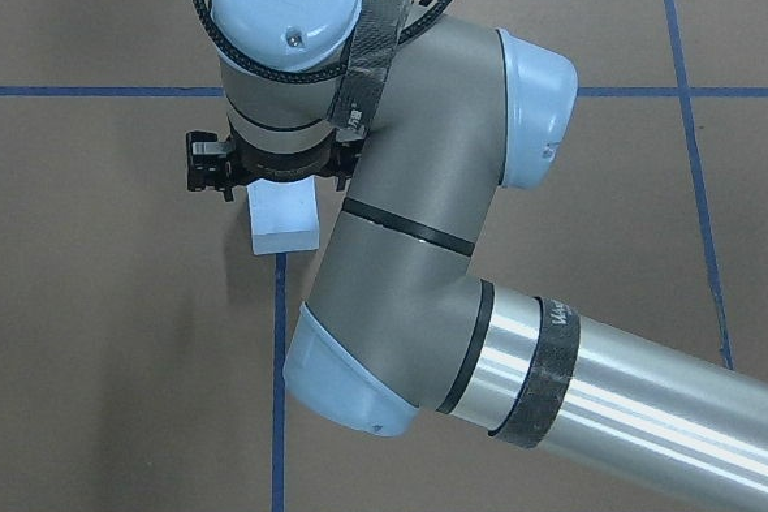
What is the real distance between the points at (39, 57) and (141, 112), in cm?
12.0
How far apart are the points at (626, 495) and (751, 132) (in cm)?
37.8
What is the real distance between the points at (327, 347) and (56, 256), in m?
0.443
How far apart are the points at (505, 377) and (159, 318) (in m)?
0.428
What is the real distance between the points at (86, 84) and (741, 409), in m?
0.658
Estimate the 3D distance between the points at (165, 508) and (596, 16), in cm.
63.6
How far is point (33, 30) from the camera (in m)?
0.925
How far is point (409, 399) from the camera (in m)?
0.471
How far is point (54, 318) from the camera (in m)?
0.819
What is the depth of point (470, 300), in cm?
46.7
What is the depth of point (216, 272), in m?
0.832
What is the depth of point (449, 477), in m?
0.770
